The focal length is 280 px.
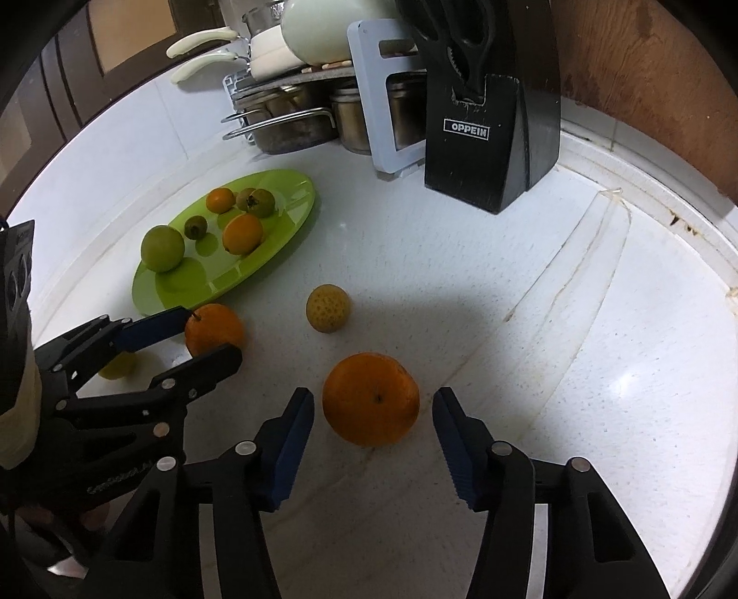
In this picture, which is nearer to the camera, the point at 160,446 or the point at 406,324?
the point at 160,446

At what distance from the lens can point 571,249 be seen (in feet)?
0.60

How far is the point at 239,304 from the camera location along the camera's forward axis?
19.9cm

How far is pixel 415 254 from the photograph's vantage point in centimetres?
20.0

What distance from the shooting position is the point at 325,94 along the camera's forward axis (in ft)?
1.04

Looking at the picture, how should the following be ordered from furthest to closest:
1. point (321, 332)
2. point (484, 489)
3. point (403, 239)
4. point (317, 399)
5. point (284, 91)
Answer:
point (284, 91) → point (403, 239) → point (321, 332) → point (317, 399) → point (484, 489)

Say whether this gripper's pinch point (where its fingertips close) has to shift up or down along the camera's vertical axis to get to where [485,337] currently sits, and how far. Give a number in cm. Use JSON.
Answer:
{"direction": "up", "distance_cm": 2.5}

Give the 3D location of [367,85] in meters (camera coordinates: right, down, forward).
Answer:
(-0.005, -0.191, 0.177)

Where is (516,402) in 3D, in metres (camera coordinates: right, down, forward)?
(0.073, 0.044, 0.128)

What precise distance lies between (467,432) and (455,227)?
0.17 metres

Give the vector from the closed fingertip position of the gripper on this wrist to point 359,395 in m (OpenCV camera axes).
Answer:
(-0.007, -0.006, -0.020)

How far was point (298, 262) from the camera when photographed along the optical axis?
0.704ft

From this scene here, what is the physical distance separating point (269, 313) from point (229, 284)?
0.04 meters

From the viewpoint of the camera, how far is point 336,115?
11.86 inches

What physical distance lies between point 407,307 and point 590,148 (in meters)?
0.31

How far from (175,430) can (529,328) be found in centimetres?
18.6

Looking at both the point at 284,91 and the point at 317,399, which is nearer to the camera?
the point at 317,399

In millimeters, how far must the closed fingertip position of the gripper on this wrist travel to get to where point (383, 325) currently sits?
51

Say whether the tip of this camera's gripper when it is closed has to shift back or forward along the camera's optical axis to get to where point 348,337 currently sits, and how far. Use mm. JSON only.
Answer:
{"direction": "forward", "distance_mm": 38}

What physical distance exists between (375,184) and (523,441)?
10.23 inches

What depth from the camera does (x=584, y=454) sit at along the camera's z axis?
10.3cm

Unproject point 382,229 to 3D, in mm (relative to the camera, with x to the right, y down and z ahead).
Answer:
(7, -71, 223)

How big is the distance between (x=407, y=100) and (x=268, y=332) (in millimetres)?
263

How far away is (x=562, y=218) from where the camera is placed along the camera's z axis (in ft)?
0.67

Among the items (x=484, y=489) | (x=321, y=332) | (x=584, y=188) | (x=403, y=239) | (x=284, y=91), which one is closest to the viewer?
(x=484, y=489)

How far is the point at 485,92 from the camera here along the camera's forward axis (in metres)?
0.15
